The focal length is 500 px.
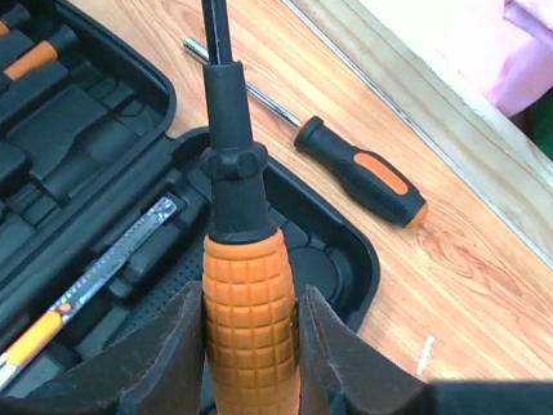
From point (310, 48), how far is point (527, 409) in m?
0.377

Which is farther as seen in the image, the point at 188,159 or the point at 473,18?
the point at 473,18

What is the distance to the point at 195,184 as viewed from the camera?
30.4cm

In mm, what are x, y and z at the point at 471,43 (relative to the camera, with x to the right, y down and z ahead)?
(161, -136, 420)

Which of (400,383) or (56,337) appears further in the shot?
(56,337)

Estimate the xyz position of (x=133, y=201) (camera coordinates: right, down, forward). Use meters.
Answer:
(-0.076, -0.003, 0.266)

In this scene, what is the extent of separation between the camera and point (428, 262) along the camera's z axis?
13.07 inches

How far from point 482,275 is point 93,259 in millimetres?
249

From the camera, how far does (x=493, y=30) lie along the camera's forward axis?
1.418ft

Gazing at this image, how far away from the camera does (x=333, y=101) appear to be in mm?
369

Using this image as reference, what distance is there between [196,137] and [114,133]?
53 millimetres

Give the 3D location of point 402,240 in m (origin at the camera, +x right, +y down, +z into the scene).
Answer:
(0.084, 0.022, 0.334)

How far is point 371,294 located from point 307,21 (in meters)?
0.225

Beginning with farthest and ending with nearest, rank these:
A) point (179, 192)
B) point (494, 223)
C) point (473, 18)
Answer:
point (473, 18), point (494, 223), point (179, 192)

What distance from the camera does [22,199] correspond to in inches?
10.58

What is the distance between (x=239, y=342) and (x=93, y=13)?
0.994 feet

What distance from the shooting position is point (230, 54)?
0.381 feet

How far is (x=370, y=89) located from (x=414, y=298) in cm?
16.1

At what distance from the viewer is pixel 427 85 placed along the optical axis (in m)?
0.344

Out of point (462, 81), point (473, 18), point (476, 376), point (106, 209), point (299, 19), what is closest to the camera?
point (106, 209)

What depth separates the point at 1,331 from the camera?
0.224m

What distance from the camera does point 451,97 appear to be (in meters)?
0.335

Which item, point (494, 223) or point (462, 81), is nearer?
point (462, 81)
